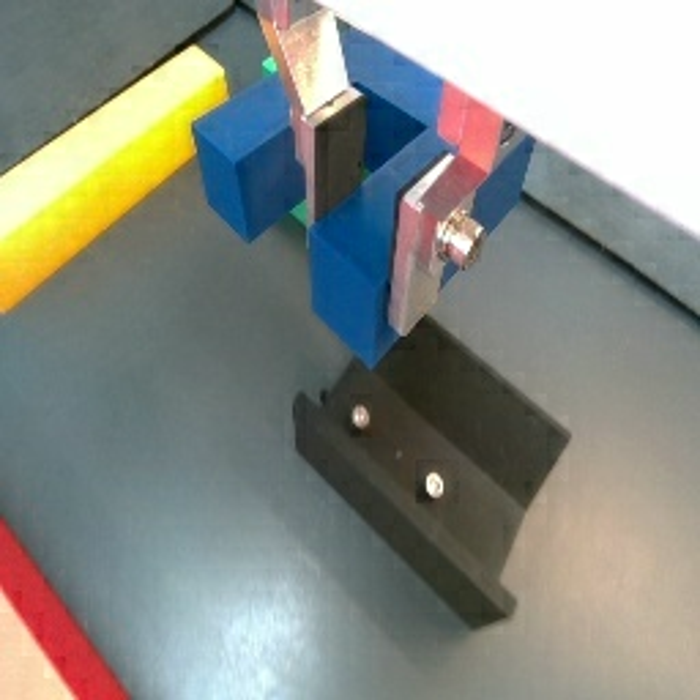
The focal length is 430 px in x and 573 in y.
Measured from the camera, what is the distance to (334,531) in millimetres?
234

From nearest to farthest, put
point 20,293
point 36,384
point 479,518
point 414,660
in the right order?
point 414,660 → point 479,518 → point 36,384 → point 20,293

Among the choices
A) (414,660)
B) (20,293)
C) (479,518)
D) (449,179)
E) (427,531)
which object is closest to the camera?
(449,179)

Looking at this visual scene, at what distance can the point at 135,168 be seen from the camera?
0.305 m

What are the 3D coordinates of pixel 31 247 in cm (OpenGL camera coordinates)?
(-19.8, 5.1, -27.0)

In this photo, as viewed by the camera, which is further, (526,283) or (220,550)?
(526,283)

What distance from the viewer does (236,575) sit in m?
0.222

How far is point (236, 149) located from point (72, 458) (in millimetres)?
166

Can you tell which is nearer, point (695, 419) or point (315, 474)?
point (315, 474)

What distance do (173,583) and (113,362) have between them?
112mm

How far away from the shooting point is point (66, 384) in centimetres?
25.9

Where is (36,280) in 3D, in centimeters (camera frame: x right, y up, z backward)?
(-20.3, 3.7, -28.3)

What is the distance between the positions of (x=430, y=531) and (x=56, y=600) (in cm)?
18.2

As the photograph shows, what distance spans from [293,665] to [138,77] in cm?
37.3

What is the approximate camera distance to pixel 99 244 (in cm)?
30.2

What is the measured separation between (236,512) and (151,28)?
32.9 centimetres

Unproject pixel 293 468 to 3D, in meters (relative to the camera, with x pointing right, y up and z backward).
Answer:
(-0.027, -0.050, -0.246)

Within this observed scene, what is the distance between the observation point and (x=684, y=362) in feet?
0.949

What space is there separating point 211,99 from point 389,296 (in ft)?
0.835

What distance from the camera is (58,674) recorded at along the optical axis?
0.157 meters

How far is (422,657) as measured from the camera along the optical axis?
0.212 metres

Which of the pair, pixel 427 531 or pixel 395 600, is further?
pixel 395 600

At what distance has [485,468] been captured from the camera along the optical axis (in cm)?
24.4
